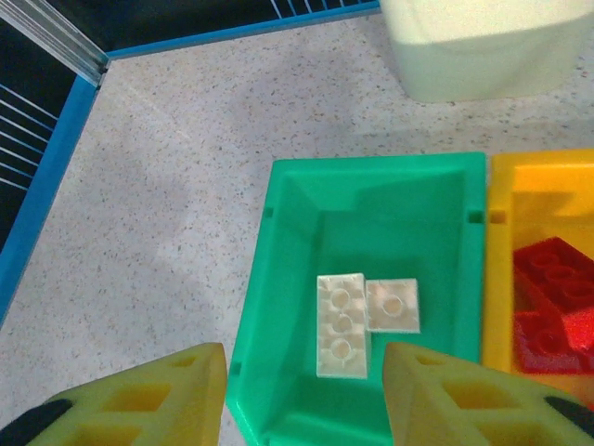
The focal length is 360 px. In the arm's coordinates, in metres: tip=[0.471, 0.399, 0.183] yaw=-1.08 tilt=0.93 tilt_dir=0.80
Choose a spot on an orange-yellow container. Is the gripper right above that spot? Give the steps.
Orange-yellow container: at (541, 194)
Going straight down, the gripper lands at: (401, 374)
Offset right in the picture ≈ 0.089 m
Offset up in the picture ≈ 0.083 m
Picture right, in the arm's axes = (cos(yaw), sin(yaw)) = (cos(-1.08), sin(-1.08)) = (0.471, -0.882)
Picture up, in the arm's axes = (-sin(yaw), cos(yaw)) = (0.882, 0.471)
Move = offset right × picture right + offset up × picture up = 0.089 × (0.471, -0.882) + 0.083 × (0.882, 0.471) = (0.115, -0.039) m
Target = tip + move = (0.471, 0.399) + (0.115, -0.039) = (0.586, 0.360) m
Length of the move = √(0.115² + (-0.039)²) = 0.121 m
Lined up (within 0.02 m)? 0.121 ≥ 0.02, so no
